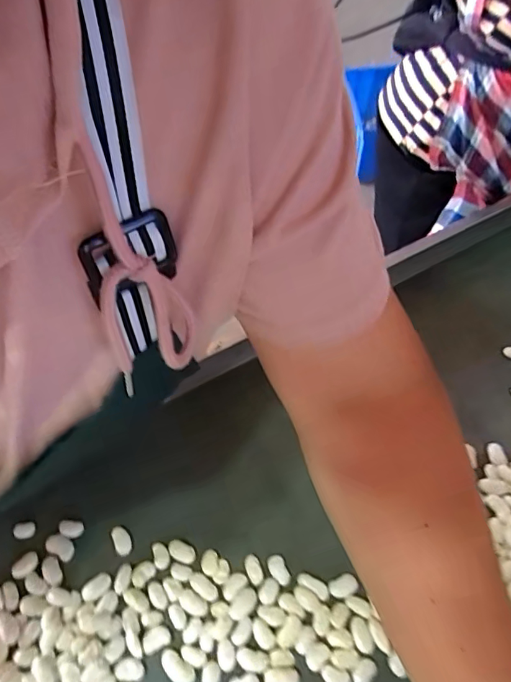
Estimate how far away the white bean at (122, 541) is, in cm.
39.4
